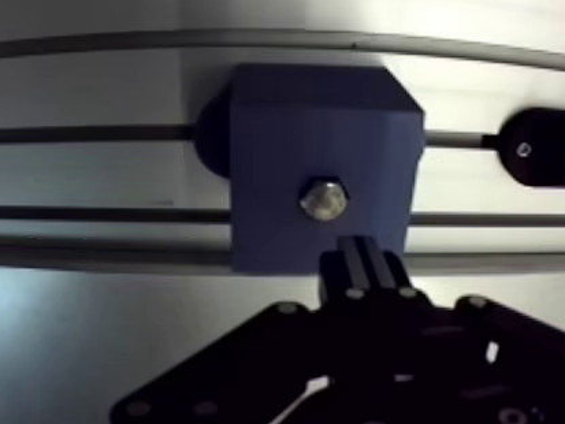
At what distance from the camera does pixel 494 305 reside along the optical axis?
131 mm

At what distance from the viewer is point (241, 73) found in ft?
0.761

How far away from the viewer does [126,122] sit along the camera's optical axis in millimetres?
262

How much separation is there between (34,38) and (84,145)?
65 mm

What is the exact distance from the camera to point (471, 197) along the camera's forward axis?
29.0 cm

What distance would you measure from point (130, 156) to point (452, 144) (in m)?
0.176

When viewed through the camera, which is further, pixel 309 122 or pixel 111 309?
pixel 111 309

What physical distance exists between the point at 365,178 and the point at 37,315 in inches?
9.22

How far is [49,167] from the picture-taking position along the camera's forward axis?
274 millimetres

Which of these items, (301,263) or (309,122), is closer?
(309,122)

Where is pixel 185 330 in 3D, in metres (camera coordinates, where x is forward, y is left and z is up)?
(0.319, 0.060, -0.074)

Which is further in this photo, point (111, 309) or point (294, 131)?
point (111, 309)

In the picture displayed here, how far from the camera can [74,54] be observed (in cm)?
24.3

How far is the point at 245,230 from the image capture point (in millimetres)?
215

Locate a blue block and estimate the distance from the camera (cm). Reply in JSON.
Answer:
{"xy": [275, 122], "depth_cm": 19.4}

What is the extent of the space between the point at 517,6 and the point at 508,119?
0.063 meters

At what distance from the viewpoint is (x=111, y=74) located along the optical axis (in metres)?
0.250

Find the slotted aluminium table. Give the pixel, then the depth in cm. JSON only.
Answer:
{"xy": [28, 80], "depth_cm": 24.8}

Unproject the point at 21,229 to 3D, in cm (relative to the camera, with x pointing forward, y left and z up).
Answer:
(29.5, 16.0, -1.1)
